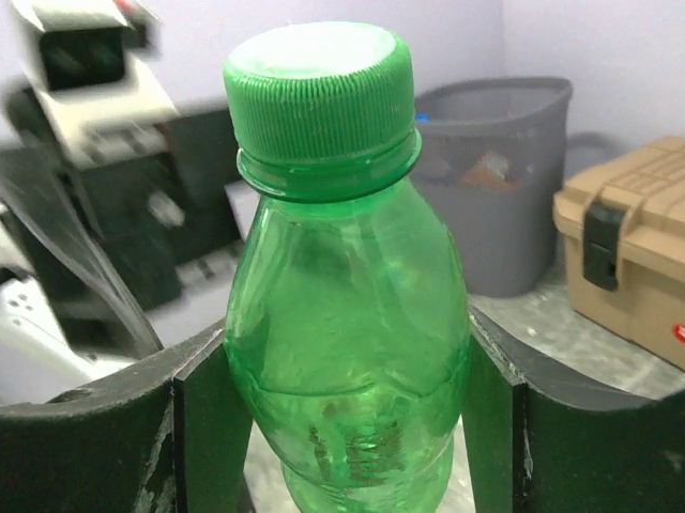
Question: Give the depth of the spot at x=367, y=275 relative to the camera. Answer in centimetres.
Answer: 9.6 cm

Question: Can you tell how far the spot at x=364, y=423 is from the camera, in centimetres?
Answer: 10.6 cm

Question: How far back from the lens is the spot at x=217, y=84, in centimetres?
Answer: 68.8 cm

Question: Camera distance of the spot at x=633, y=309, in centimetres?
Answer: 55.6 cm

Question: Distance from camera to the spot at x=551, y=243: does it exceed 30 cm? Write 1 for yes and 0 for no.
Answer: 1

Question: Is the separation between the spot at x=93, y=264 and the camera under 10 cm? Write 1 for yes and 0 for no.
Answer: 0

